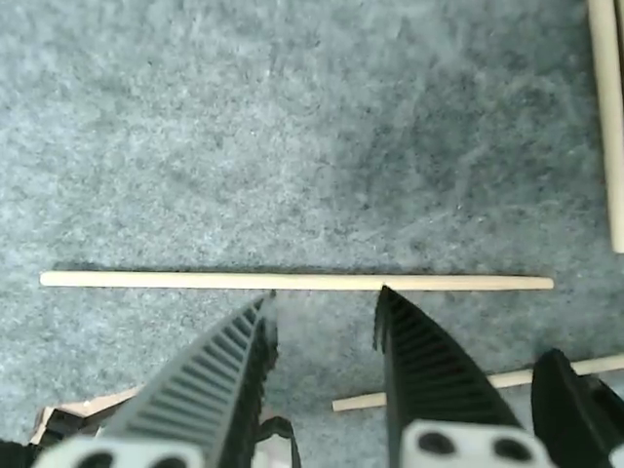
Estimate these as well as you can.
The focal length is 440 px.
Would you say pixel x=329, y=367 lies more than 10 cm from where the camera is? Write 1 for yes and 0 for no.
1
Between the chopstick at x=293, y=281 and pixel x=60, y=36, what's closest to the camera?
Pixel x=60, y=36 is closest.
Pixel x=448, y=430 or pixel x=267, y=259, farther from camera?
I think pixel x=267, y=259.
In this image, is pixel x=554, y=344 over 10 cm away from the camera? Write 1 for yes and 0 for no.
1
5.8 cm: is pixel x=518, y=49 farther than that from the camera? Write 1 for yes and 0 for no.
1
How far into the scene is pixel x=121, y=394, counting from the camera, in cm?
Pixel x=121, y=394 sits about 20.8 cm away.
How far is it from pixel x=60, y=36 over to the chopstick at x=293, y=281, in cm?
That's roughly 11.0 cm.
